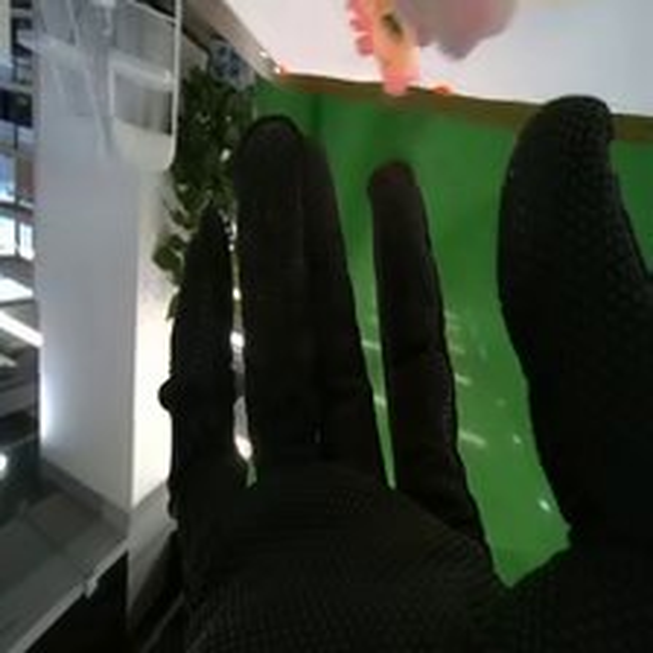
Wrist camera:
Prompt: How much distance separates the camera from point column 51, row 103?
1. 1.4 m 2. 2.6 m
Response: 2

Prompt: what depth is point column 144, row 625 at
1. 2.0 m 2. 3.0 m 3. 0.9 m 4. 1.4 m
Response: 2

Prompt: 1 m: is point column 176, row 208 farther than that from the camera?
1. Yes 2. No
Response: 1

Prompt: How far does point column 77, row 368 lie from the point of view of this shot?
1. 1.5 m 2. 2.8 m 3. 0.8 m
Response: 2

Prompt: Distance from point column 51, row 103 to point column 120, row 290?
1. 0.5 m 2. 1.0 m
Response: 2

